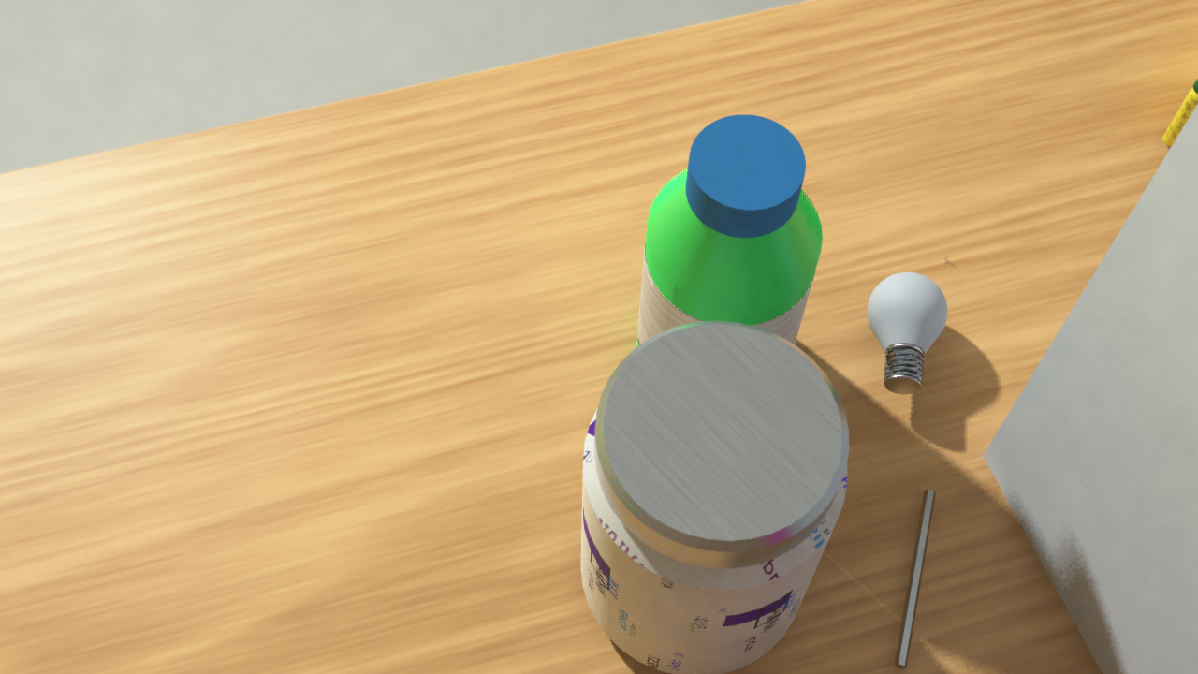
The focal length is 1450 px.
Q1. How far back from the lens is the bottle at [732, 234]?
A: 37.6 cm
B: 19.6 cm
A1. A

Q2. Calculate the distance from pixel [770, 164] to the jar at [708, 494].
A: 13.8 cm
B: 9.1 cm
C: 20.9 cm
D: 31.8 cm
A2. B

Q3. the bulb at [906, 326] vs pixel [770, 164], which is further away
A: the bulb at [906, 326]
B: pixel [770, 164]
A3. A

Q4. Need depth of the jar at [708, 494] from the camera.
A: 57.6 cm
B: 99.2 cm
C: 33.5 cm
A4. C

Q5. Please report the distance between the lens and pixel [1022, 354].
A: 46.9 cm
B: 82.1 cm
C: 26.8 cm
D: 15.3 cm
A5. A

